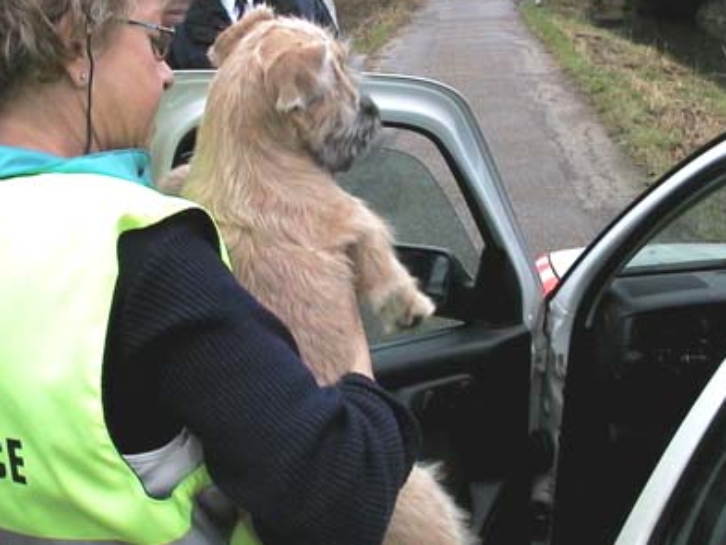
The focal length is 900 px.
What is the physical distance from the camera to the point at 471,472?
103 inches

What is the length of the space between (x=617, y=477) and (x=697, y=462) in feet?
3.39

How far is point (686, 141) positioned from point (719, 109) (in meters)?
1.82

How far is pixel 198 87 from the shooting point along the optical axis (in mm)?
2292

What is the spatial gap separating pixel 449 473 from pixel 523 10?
102 ft

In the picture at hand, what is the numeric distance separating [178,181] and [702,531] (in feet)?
4.40

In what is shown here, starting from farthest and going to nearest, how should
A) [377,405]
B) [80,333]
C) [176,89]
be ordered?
[176,89] → [377,405] → [80,333]

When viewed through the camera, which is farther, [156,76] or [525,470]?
[525,470]

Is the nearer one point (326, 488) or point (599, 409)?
point (326, 488)

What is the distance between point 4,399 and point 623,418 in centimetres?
190

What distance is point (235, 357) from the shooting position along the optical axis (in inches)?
42.2

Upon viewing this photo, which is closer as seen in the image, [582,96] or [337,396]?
[337,396]

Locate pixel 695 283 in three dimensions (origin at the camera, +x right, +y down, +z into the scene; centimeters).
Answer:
(100, 3, 271)

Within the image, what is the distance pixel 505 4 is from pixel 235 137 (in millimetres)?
35124

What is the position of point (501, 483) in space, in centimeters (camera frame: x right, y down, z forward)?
(39, 60, 260)

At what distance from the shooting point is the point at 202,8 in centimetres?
440

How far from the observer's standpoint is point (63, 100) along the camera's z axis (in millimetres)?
1264

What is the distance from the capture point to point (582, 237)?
6.97 metres

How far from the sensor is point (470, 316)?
2.65 meters

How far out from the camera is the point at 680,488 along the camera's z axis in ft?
4.97

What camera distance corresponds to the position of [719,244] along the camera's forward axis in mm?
3153

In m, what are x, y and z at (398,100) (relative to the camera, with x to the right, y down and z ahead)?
(0.09, -0.46, 2.39)

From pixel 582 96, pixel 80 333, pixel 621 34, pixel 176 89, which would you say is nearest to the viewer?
pixel 80 333
